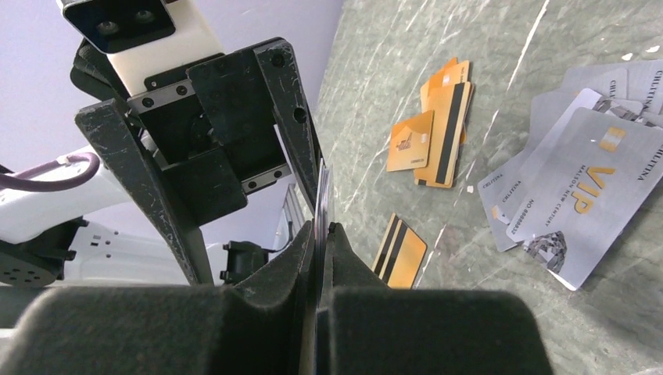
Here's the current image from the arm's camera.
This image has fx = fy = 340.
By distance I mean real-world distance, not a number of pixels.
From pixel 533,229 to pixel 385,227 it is 18.6 centimeters.
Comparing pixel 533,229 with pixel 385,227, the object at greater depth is pixel 385,227.
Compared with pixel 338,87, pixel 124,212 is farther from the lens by 12.2 centimeters.
